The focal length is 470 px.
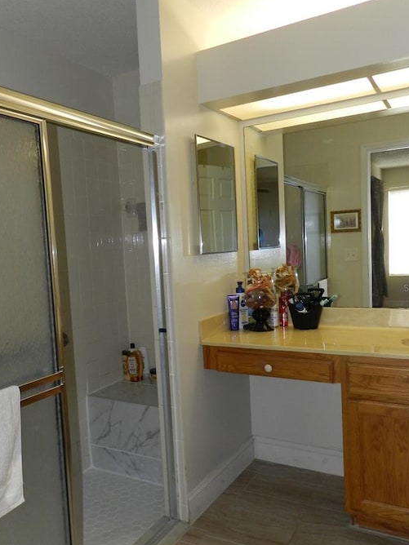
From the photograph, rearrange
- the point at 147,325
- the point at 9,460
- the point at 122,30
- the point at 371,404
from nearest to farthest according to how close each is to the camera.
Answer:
the point at 9,460, the point at 371,404, the point at 122,30, the point at 147,325

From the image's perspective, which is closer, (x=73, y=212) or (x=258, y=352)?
(x=258, y=352)

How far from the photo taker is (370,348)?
198cm

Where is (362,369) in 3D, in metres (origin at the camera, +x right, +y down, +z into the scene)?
(0.65, 0.40, 1.97)

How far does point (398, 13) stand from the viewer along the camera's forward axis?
1954 mm

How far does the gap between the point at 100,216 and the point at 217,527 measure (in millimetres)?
1917

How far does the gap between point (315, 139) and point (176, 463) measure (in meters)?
1.81

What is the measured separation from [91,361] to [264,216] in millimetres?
1378

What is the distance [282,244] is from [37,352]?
5.23ft

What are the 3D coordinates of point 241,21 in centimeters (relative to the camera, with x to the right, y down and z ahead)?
(19, -129, 247)

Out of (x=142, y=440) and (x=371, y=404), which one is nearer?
(x=371, y=404)

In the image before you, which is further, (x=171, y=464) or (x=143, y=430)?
(x=143, y=430)

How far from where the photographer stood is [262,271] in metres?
2.75

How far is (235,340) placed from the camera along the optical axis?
89.3 inches

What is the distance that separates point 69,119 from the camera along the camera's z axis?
1.56m

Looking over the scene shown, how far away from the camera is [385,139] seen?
7.90 feet

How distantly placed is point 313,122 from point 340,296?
0.94 m

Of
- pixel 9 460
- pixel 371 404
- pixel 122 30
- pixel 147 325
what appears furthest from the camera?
pixel 147 325

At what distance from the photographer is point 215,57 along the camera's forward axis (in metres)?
2.31

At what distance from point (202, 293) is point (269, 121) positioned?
1.05 meters

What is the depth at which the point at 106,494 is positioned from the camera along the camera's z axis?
251 centimetres

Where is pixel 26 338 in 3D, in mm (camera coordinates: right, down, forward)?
(-560, 210, 1453)

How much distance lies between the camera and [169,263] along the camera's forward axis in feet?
6.91
